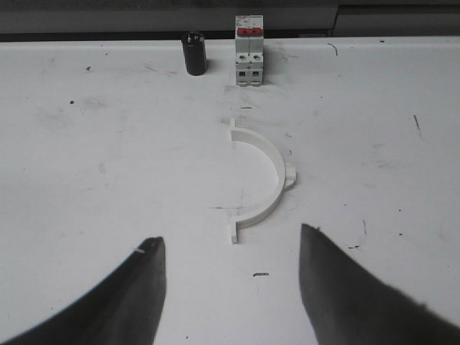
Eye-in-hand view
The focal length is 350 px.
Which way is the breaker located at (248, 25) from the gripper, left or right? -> right
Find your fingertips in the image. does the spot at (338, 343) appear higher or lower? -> lower
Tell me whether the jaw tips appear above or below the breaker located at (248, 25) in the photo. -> below
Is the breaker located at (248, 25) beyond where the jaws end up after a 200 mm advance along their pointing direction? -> yes
